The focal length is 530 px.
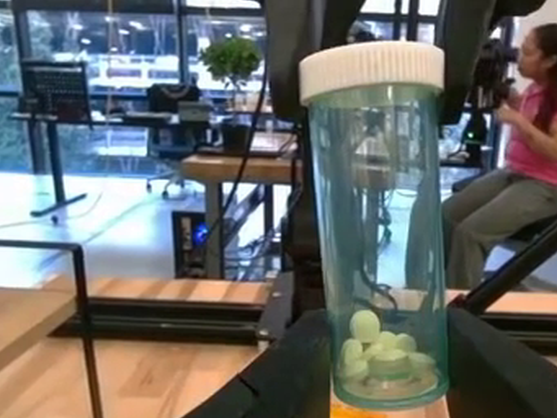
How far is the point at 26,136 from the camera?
175.53 inches

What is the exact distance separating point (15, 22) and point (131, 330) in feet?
14.450

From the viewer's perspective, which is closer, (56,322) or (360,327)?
(360,327)

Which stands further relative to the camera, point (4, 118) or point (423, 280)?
point (4, 118)

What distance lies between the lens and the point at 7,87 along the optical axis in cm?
444.2

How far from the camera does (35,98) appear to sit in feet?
13.787

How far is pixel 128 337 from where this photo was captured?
24.20 inches

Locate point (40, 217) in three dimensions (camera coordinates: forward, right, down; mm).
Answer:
(3726, -1584, 68)

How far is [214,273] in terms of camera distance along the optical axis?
81.53 inches

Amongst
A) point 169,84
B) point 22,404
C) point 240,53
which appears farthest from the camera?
point 169,84

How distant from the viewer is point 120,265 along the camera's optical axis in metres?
2.983

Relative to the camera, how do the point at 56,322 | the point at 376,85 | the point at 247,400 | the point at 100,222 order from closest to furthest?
1. the point at 247,400
2. the point at 376,85
3. the point at 56,322
4. the point at 100,222

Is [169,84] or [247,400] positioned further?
[169,84]

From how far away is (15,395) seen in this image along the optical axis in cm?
50.8

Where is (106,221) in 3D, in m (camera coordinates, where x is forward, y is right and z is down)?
(3.794, -1.170, 0.092)

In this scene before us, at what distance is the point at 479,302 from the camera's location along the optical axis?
55.4cm

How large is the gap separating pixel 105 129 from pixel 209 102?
0.865 meters

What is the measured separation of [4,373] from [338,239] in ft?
1.822

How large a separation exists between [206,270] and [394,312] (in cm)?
201.9

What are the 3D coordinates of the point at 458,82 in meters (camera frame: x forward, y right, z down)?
(0.116, 0.040, -0.028)

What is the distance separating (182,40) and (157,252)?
1863 millimetres

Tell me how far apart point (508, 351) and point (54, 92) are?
4.523 meters

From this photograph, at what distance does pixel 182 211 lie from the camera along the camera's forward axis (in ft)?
8.737
